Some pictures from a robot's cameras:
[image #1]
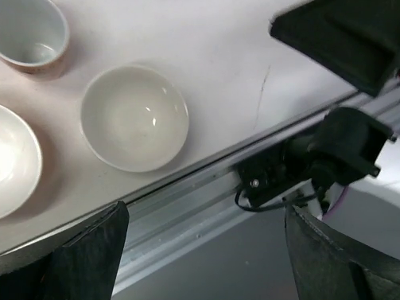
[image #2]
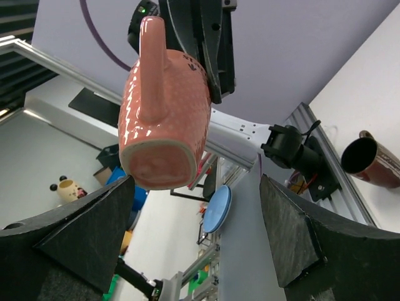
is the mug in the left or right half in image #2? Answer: right
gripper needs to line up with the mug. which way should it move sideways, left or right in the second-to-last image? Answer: left
